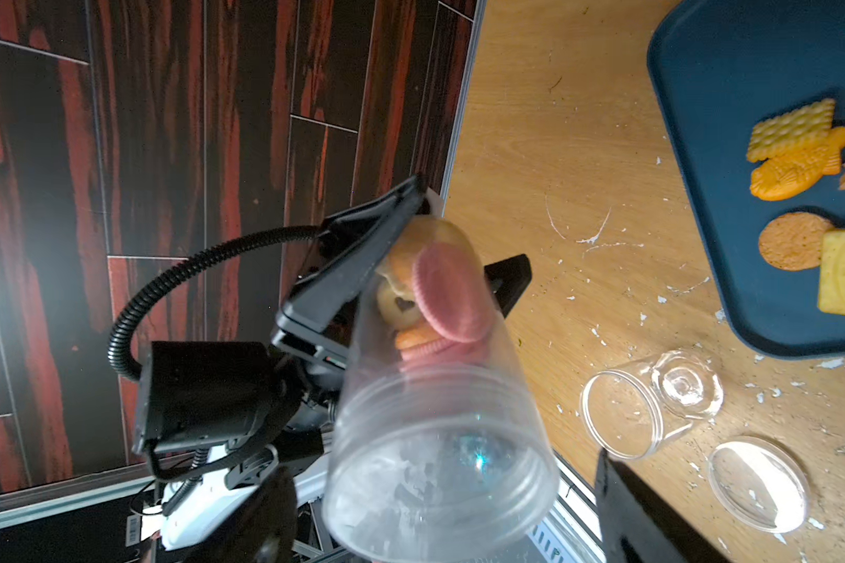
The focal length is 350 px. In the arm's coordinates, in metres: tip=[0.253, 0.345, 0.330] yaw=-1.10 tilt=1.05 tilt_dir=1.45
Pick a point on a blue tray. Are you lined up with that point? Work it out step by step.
Blue tray: at (772, 41)
Going straight down, the gripper lands at: (444, 483)
Gap right in the image ≈ 0.002 m
Gap up in the image ≈ 0.242 m
Image right, in the arm's axes = (cos(yaw), sin(yaw)) = (cos(-1.10), sin(-1.10)) = (0.454, -0.891)
Image up, in the arm's axes = (-sin(yaw), cos(yaw)) = (0.891, 0.454)
Move = gap right × image right + gap up × image up = 0.002 × (0.454, -0.891) + 0.242 × (0.891, 0.454) = (0.217, 0.108) m
New position = tip + move = (0.253, 0.345) + (0.217, 0.108) = (0.470, 0.453) m
Distance to move = √(0.217² + 0.108²) = 0.242 m
Lined up (within 0.02 m)? 0.242 ≥ 0.02, so no
